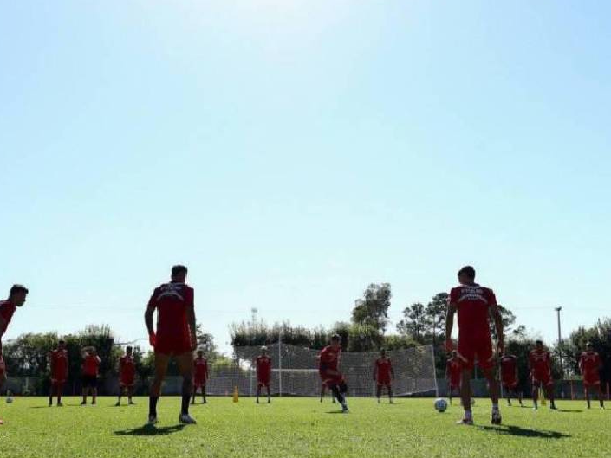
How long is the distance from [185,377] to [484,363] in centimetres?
412

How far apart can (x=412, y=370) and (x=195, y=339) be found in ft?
122

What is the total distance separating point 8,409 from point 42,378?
151 ft

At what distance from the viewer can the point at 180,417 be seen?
391 inches

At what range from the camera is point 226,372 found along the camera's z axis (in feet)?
168

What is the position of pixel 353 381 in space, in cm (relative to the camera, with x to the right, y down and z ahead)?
(311, 994, 4744)

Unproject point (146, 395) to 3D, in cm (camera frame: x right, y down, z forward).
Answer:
(-1044, 1094, 4809)

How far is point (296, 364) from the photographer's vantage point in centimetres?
4741

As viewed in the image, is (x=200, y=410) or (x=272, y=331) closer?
(x=200, y=410)

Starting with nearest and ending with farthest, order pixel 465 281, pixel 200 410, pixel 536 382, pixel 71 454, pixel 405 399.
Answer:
pixel 71 454, pixel 465 281, pixel 200 410, pixel 536 382, pixel 405 399

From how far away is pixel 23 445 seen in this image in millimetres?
6560

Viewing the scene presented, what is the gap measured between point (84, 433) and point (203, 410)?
9.16 m

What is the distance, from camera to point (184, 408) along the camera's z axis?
394 inches

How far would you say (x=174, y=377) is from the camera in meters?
56.4

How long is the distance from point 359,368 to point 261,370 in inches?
708

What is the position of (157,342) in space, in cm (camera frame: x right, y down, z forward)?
(-201, 155, 992)

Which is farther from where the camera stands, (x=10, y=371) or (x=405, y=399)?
(x=10, y=371)

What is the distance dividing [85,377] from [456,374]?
1327cm

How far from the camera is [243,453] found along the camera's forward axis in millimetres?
5928

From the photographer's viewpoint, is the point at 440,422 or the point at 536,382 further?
the point at 536,382

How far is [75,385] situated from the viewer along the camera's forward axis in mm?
61074

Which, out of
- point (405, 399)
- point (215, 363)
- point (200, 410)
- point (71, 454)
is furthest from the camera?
point (215, 363)

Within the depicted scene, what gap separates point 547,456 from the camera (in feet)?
18.9
